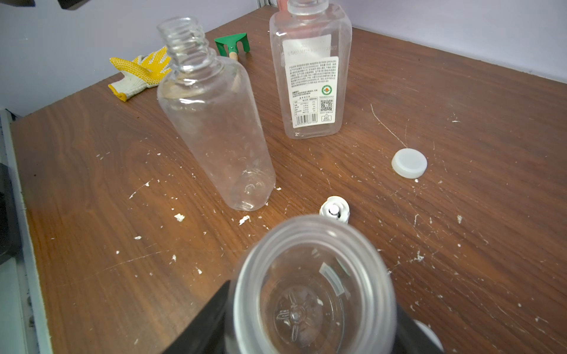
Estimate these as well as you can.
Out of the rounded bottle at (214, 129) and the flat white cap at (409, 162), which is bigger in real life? rounded bottle
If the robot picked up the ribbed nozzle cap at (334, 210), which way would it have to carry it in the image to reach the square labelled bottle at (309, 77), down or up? up
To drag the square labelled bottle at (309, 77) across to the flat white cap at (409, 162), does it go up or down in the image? down
